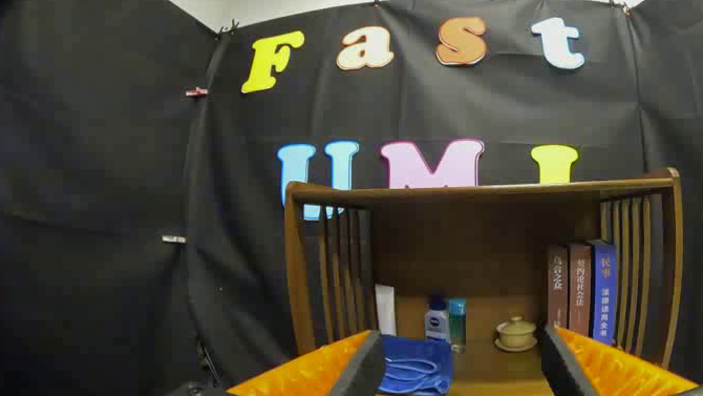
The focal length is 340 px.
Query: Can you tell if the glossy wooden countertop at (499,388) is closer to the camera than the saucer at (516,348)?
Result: yes
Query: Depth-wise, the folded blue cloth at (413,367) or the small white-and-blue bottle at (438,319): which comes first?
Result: folded blue cloth
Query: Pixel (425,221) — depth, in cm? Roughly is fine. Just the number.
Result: 77
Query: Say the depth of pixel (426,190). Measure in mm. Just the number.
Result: 423
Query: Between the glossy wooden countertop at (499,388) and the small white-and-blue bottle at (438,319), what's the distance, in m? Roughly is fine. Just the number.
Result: 0.25
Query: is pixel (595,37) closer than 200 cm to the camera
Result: yes
